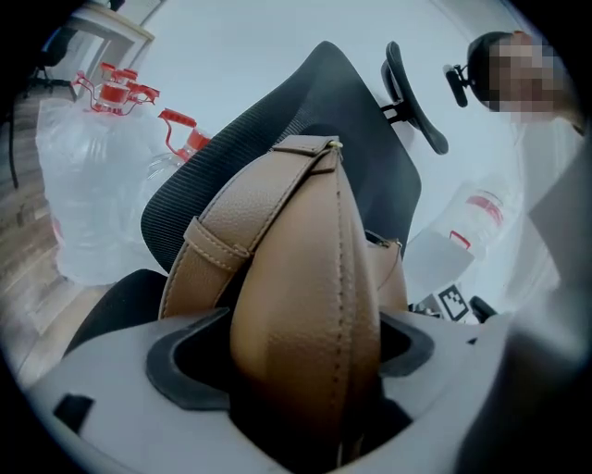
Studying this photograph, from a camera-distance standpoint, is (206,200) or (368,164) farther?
(368,164)

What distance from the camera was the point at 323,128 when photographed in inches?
6.30

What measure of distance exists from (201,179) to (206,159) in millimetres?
17

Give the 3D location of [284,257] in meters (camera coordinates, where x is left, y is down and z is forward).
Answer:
(0.007, 0.011, 0.072)

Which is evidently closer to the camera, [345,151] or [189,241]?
[189,241]

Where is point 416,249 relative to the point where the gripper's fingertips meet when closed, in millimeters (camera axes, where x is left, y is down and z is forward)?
(-509, 2, 385)

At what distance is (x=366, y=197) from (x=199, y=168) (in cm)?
23.1

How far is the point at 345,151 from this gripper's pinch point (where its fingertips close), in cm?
20.5

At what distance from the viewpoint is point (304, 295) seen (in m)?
0.06

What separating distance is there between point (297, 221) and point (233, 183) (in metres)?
0.05

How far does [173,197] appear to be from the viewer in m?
0.09

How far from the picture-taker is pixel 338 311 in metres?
0.06

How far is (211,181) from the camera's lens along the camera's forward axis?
10.7 centimetres

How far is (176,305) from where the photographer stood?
6.7cm

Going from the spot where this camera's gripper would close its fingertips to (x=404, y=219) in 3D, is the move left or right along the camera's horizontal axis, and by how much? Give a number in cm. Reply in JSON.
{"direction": "right", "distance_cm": 27.9}

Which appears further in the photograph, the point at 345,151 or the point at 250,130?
the point at 345,151

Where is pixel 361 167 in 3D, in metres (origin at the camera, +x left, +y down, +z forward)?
(-0.105, -0.114, 0.203)

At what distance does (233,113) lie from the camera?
0.824ft

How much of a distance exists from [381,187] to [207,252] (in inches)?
11.69

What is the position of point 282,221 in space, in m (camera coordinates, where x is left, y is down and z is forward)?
(0.009, -0.009, 0.081)

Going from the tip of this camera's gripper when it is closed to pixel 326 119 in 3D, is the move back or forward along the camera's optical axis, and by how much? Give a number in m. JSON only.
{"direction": "forward", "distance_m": 0.051}

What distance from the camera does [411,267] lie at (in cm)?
47.7

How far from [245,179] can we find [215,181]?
0.04m

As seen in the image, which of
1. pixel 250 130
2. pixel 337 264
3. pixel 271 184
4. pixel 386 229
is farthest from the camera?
pixel 386 229

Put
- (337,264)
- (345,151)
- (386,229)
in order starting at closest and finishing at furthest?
(337,264), (345,151), (386,229)

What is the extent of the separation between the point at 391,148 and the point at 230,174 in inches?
14.96

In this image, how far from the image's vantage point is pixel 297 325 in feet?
0.19
